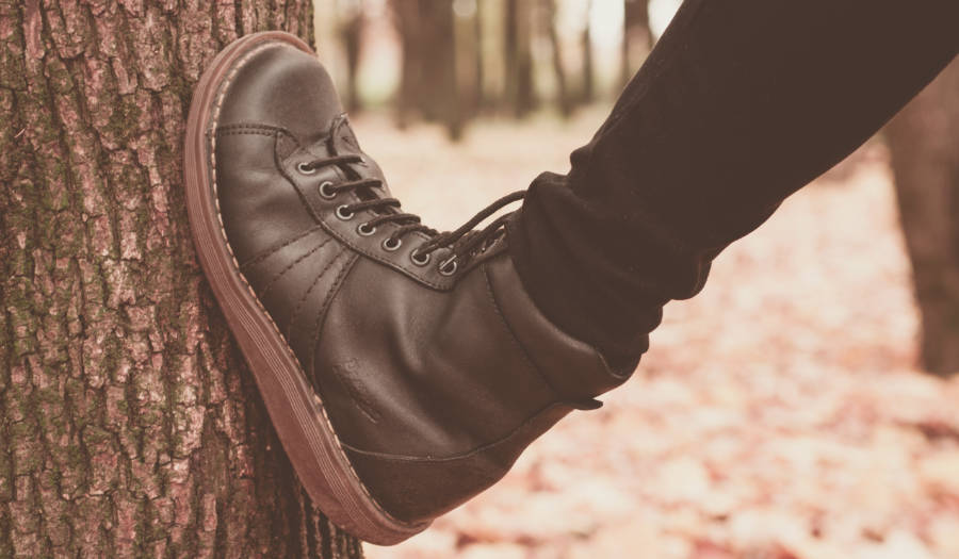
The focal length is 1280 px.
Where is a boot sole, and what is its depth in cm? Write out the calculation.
Location: (264, 333)
Endpoints: (196, 86), (362, 538)
Span in the image = √((362 - 196)² + (538 - 86)²) = 482 px
Physical span ≈ 26.0 cm
Depth = focal length · physical span / span in the image = 1280 · 26.0 / 482 = 69.0 cm
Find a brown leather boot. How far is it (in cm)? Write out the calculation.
Location: (364, 305)
Endpoints: (207, 70), (488, 483)
Span in the image = √((488 - 207)² + (483 - 70)²) = 500 px
Physical span ≈ 27.1 cm
Depth = focal length · physical span / span in the image = 1280 · 27.1 / 500 = 69.4 cm
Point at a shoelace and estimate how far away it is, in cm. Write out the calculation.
Location: (411, 223)
Endpoints: (298, 169), (488, 244)
Span in the image = √((488 - 298)² + (244 - 169)²) = 204 px
Physical span ≈ 11.4 cm
Depth = focal length · physical span / span in the image = 1280 · 11.4 / 204 = 71.5 cm
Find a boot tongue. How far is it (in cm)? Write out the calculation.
Location: (353, 147)
Endpoints: (332, 121), (386, 197)
Span in the image = √((386 - 332)² + (197 - 121)²) = 93 px
Physical span ≈ 5.4 cm
Depth = focal length · physical span / span in the image = 1280 · 5.4 / 93 = 74.3 cm
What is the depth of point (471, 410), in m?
0.679
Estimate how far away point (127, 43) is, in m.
0.663
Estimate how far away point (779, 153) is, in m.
0.601
